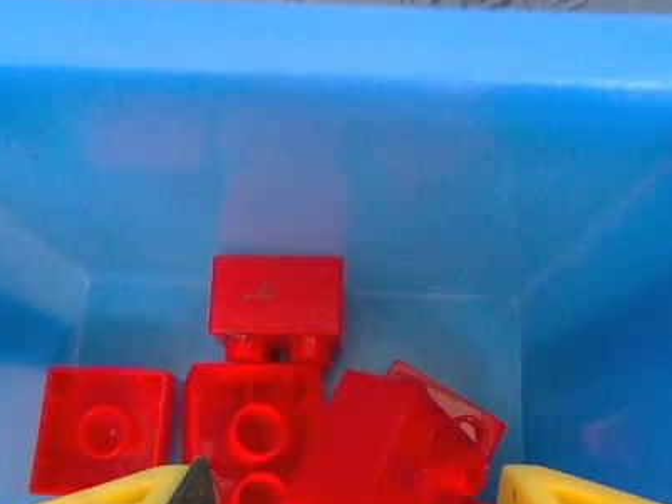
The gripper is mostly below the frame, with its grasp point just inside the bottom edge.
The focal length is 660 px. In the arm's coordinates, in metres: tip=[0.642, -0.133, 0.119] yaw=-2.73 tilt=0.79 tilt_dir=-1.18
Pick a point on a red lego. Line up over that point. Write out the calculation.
Red lego: at (387, 476)
Where the gripper would land: (347, 498)
Gap right in the image ≈ 0.008 m
Gap up in the image ≈ 0.004 m
Image right, in the arm's axes = (cos(yaw), sin(yaw)) = (cos(-2.73), sin(-2.73)) = (-0.916, -0.400)
Image up, in the arm's axes = (-sin(yaw), cos(yaw)) = (0.400, -0.916)
Move = gap right × image right + gap up × image up = 0.008 × (-0.916, -0.400) + 0.004 × (0.400, -0.916) = (-0.006, -0.007) m
New position = tip + move = (0.642, -0.133) + (-0.006, -0.007) = (0.636, -0.140) m
Distance to move = √((-0.006)² + (-0.007)²) = 0.009 m
Lined up to begin with (within 0.02 m)? 0.009 < 0.02, so yes
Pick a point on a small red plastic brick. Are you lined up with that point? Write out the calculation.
Small red plastic brick: at (108, 417)
Where the gripper would land: (347, 498)
Gap right in the image ≈ -0.061 m
Gap up in the image ≈ 0.019 m
Image right, in the arm's axes = (cos(yaw), sin(yaw)) = (cos(-2.73), sin(-2.73)) = (-0.916, -0.400)
Image up, in the arm's axes = (-sin(yaw), cos(yaw)) = (0.400, -0.916)
Move = gap right × image right + gap up × image up = -0.061 × (-0.916, -0.400) + 0.019 × (0.400, -0.916) = (0.063, 0.007) m
New position = tip + move = (0.642, -0.133) + (0.063, 0.007) = (0.705, -0.126) m
Distance to move = √(0.063² + 0.007²) = 0.063 m
Lined up (within 0.02 m)? 0.063 ≥ 0.02, so no
